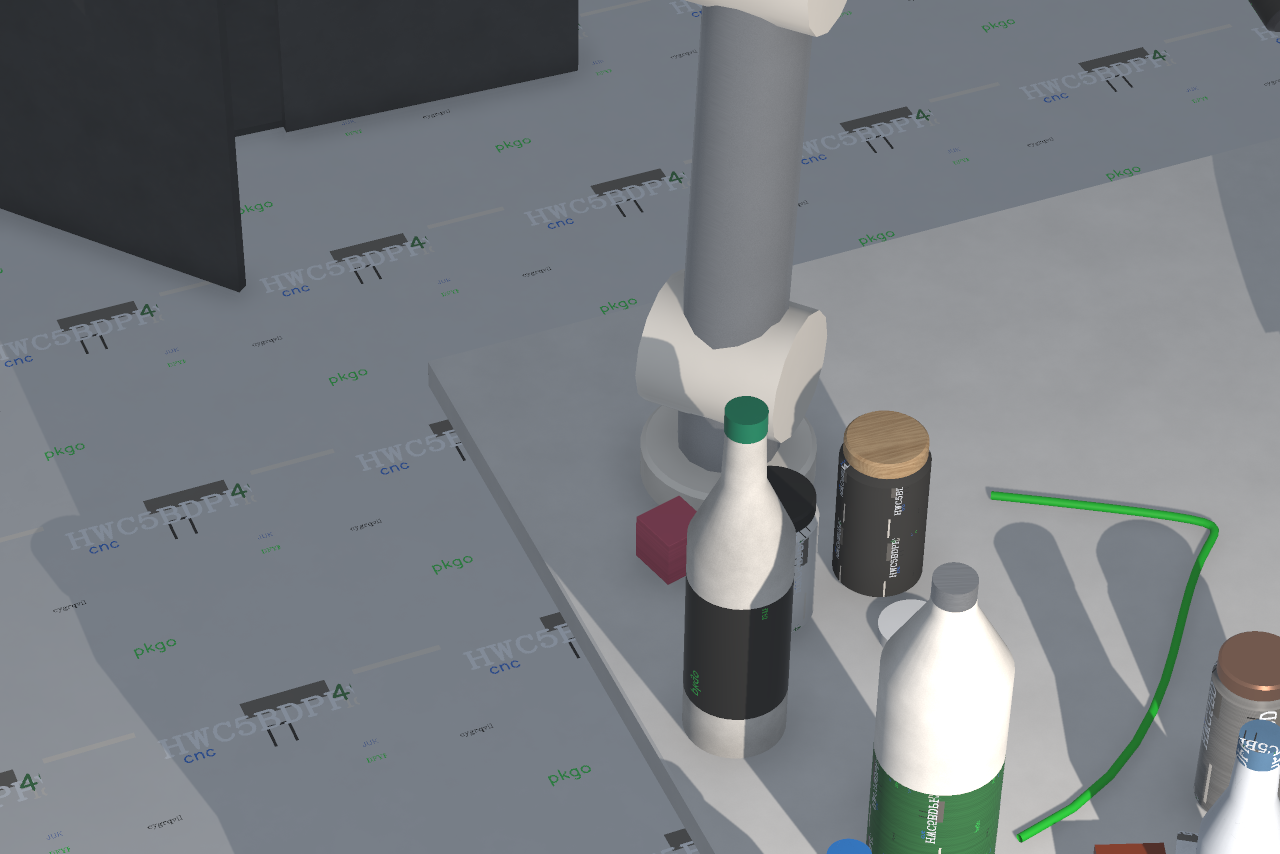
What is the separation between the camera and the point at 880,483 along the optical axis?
8.941ft

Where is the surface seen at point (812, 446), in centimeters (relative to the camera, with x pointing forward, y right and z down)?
(288.2, 13.4, 1.5)

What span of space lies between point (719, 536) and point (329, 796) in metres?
1.075

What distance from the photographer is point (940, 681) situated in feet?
7.839

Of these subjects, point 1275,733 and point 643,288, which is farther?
point 643,288

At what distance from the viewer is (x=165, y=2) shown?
3865mm

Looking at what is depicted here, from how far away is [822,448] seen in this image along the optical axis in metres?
2.932

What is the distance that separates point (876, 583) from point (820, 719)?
13.2 centimetres

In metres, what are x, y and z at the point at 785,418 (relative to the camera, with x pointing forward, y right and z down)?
(2.809, 0.110, -0.006)

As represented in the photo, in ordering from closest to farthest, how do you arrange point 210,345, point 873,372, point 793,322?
point 793,322 < point 873,372 < point 210,345

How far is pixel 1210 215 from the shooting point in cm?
315.9

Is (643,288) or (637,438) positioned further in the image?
(643,288)

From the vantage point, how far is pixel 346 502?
3.839 metres

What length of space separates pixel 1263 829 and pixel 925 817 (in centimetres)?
22.1

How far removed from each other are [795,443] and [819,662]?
0.680 feet

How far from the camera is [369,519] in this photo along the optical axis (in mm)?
3820

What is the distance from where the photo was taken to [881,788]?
2475 mm
